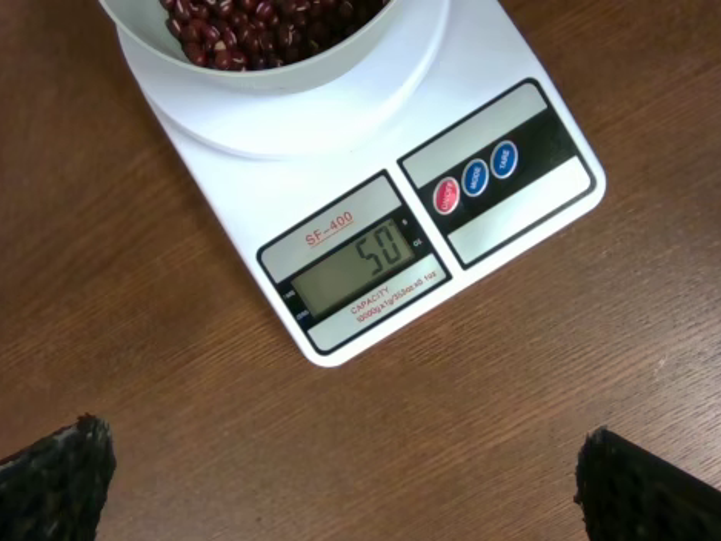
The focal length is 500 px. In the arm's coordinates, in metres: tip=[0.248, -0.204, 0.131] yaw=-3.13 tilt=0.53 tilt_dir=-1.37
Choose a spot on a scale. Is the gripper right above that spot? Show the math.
Scale: at (386, 179)
Going straight down, the gripper lands at: (385, 369)
Offset right in the picture ≈ 0.001 m
Offset up in the picture ≈ 0.083 m
Picture right, in the arm's axes = (cos(yaw), sin(yaw)) = (cos(-3.13), sin(-3.13)) = (-1.000, -0.012)
Picture up, in the arm's axes = (-sin(yaw), cos(yaw)) = (0.012, -1.000)
Move = offset right × picture right + offset up × picture up = 0.001 × (-1.000, -0.012) + 0.083 × (0.012, -1.000) = (0.000, -0.083) m
Goal = tip + move = (0.248, -0.204) + (0.000, -0.083) = (0.248, -0.287) m
Distance to move = √(0.000² + (-0.083)²) = 0.083 m
Lined up (within 0.02 m)? 0.083 ≥ 0.02, so no
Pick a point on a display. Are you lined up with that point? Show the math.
Display: at (378, 252)
Going straight down, the gripper lands at: (385, 369)
Offset right in the picture ≈ -0.002 m
Offset up in the picture ≈ 0.052 m
Picture right, in the arm's axes = (cos(yaw), sin(yaw)) = (cos(-3.13), sin(-3.13)) = (-1.000, -0.012)
Picture up, in the arm's axes = (-sin(yaw), cos(yaw)) = (0.012, -1.000)
Move = offset right × picture right + offset up × picture up = -0.002 × (-1.000, -0.012) + 0.052 × (0.012, -1.000) = (0.003, -0.052) m
Goal = tip + move = (0.248, -0.204) + (0.003, -0.052) = (0.251, -0.256) m
Distance to move = √(0.003² + (-0.052)²) = 0.052 m
Lined up (within 0.02 m)? 0.052 ≥ 0.02, so no
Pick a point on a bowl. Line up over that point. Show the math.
Bowl: at (320, 71)
Going straight down, the gripper lands at: (385, 369)
Offset right in the picture ≈ -0.021 m
Offset up in the picture ≈ 0.112 m
Picture right, in the arm's axes = (cos(yaw), sin(yaw)) = (cos(-3.13), sin(-3.13)) = (-1.000, -0.012)
Picture up, in the arm's axes = (-sin(yaw), cos(yaw)) = (0.012, -1.000)
Move = offset right × picture right + offset up × picture up = -0.021 × (-1.000, -0.012) + 0.112 × (0.012, -1.000) = (0.022, -0.112) m
Goal = tip + move = (0.248, -0.204) + (0.022, -0.112) = (0.270, -0.316) m
Distance to move = √(0.022² + (-0.112)²) = 0.114 m
Lined up before the move (within 0.02 m)? 0.114 ≥ 0.02, so no
